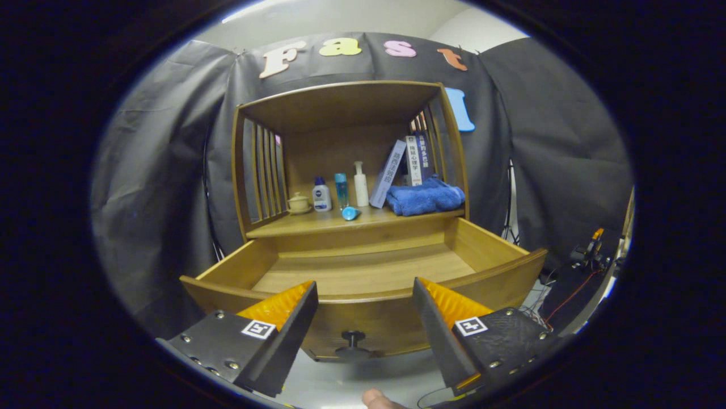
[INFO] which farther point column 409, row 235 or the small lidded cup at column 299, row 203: small lidded cup at column 299, row 203
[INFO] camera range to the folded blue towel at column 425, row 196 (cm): 39.5
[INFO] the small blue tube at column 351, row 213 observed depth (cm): 43.3
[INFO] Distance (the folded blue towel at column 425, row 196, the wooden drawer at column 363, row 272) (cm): 23.9
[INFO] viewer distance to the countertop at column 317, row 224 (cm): 43.9
